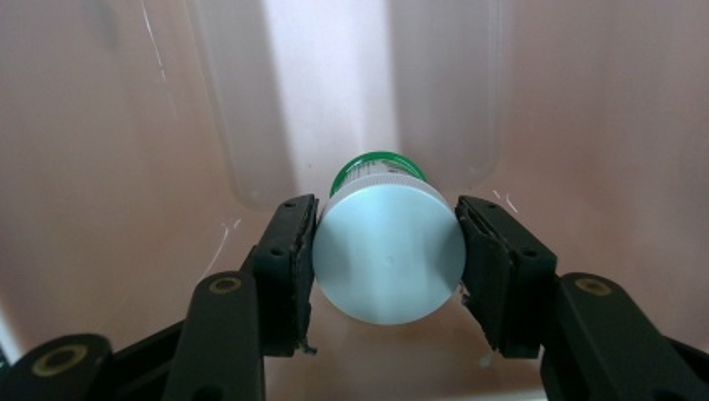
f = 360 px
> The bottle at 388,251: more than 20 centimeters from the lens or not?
no
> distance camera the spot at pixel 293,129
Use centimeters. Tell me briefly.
Depth: 18.5 centimeters.
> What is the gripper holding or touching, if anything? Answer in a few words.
A round container with a white lid
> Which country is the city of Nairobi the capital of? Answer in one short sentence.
Nairobi is the capital of Kenya.
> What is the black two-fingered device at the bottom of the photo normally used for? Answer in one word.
Gripping
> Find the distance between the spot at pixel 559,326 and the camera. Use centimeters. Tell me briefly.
Somewhere near 6.0 centimeters.
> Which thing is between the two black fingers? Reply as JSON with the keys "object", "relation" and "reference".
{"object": "white-lidded container", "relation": "between", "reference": "black gripper fingers"}
